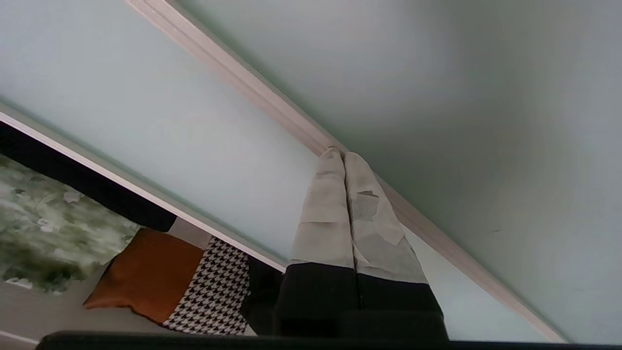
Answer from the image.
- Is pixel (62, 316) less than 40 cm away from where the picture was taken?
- no
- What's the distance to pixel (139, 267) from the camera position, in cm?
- 77.2 cm
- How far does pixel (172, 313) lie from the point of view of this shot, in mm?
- 747 mm
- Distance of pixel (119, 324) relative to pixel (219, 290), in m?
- 0.233 m
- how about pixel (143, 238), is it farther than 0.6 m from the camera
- yes
